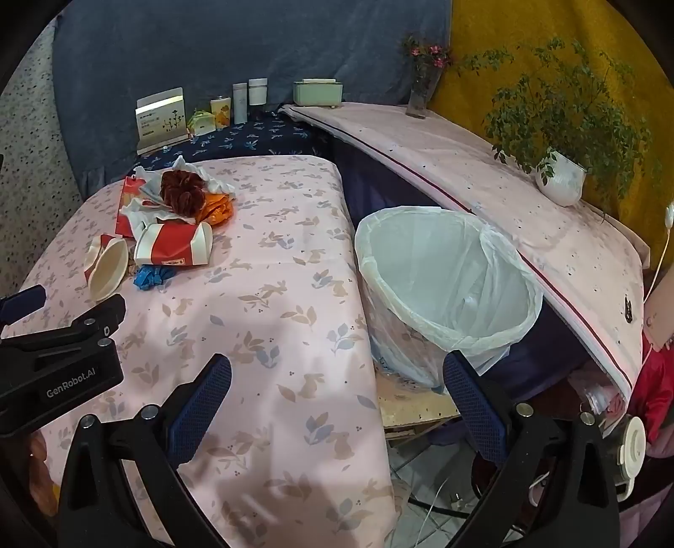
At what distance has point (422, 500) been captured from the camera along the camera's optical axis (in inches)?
25.22

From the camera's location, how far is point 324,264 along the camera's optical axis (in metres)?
0.301

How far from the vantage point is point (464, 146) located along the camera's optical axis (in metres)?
0.690

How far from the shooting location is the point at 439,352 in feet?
0.858

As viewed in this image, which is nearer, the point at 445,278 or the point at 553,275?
the point at 553,275

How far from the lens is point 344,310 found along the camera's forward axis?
10.19 inches

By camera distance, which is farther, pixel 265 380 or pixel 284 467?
pixel 265 380

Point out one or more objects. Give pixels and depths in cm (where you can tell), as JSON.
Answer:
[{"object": "trash bin", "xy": [447, 278], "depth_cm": 44.9}, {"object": "long pink shelf", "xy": [485, 177], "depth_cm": 51.2}, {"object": "potted plant", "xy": [560, 177]}, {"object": "flower vase", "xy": [421, 97], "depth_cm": 93.6}]

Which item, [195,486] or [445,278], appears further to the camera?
[445,278]

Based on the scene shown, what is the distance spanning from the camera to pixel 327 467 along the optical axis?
0.159m

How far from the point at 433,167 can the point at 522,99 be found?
14.43 inches

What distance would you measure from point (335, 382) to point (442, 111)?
1346 millimetres

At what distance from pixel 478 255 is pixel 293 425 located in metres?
0.366

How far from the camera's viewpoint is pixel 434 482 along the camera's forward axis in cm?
69.1

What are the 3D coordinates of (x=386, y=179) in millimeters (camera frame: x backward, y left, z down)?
(-762, -149, -324)

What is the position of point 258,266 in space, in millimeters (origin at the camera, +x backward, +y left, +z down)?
(-296, 94, -20)

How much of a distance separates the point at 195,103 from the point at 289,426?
119.3 centimetres

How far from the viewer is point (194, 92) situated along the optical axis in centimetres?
73.8
